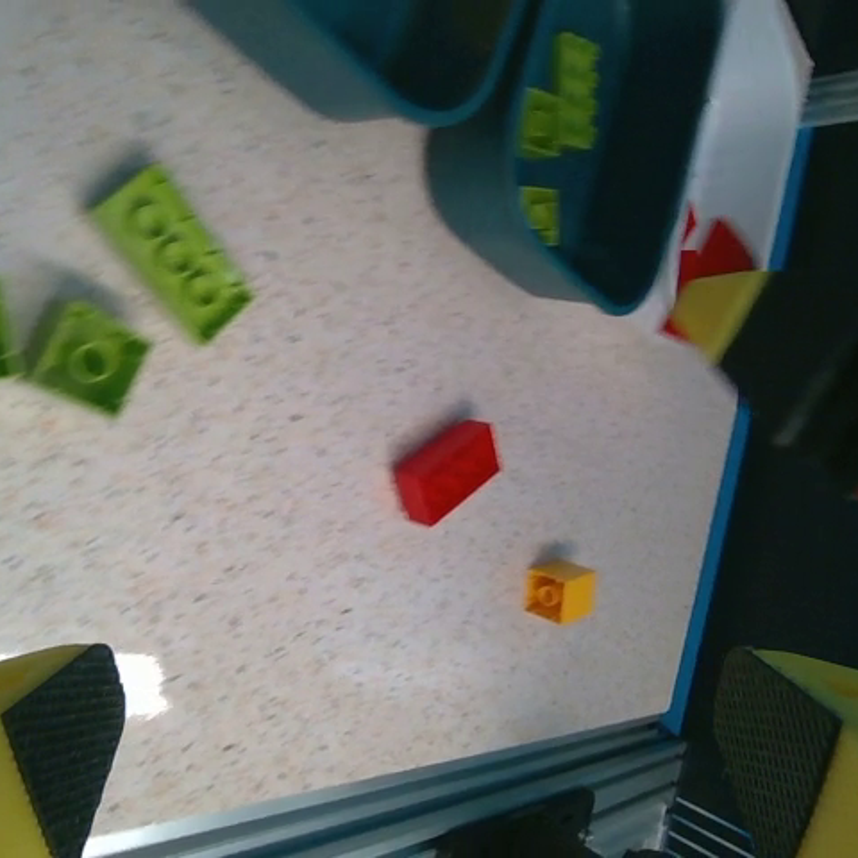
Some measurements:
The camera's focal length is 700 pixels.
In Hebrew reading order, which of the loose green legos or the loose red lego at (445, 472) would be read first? the loose red lego
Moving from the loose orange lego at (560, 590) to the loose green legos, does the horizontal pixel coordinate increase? no
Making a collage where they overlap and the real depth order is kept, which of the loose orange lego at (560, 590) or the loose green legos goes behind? the loose orange lego
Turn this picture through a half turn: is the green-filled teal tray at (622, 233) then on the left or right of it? left
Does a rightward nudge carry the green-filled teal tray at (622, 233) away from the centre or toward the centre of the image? away from the centre
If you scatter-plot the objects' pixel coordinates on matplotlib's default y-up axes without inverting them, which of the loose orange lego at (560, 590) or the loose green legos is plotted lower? the loose green legos
